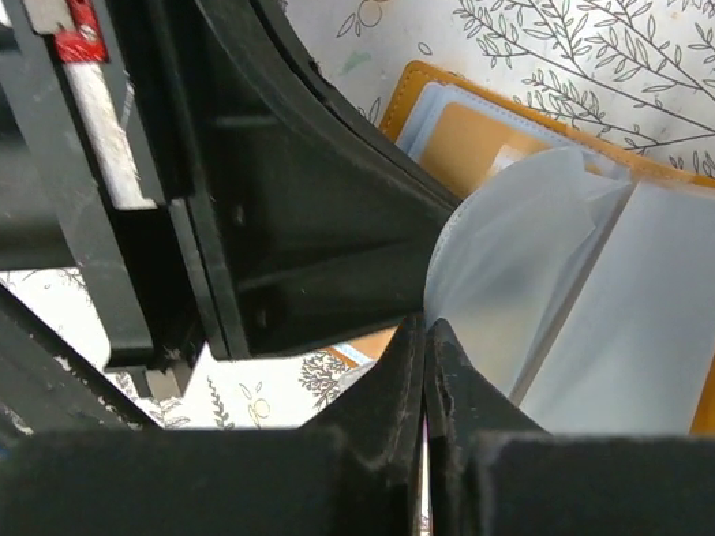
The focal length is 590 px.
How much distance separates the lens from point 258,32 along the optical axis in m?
0.13

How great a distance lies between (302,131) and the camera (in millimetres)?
130

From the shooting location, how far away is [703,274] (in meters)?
0.15

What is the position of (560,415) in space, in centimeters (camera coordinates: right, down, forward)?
(5.8, 4.2, 16.4)

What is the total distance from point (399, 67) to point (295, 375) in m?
0.12

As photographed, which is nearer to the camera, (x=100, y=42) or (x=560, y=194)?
(x=100, y=42)

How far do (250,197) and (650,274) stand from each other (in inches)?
4.20

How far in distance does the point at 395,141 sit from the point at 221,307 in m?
0.08

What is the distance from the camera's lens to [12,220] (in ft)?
0.45

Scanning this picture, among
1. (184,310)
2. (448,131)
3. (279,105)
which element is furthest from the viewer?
(448,131)

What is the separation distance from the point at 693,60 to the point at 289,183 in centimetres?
12.1

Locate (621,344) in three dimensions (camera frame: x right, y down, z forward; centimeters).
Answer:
(7.3, 2.1, 15.6)

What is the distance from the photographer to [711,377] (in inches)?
6.03

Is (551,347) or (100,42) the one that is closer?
(100,42)

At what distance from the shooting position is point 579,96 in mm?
175

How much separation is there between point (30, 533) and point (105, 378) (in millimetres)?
259

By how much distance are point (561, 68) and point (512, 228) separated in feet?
0.21

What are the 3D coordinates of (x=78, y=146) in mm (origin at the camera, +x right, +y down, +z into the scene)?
(-51, -23, 115)

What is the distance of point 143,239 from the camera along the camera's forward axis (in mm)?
132

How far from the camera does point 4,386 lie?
302mm

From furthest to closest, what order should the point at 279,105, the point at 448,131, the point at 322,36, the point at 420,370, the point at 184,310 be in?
the point at 322,36 → the point at 448,131 → the point at 184,310 → the point at 279,105 → the point at 420,370

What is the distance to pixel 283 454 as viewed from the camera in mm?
34

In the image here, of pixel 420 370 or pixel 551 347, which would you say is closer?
pixel 420 370
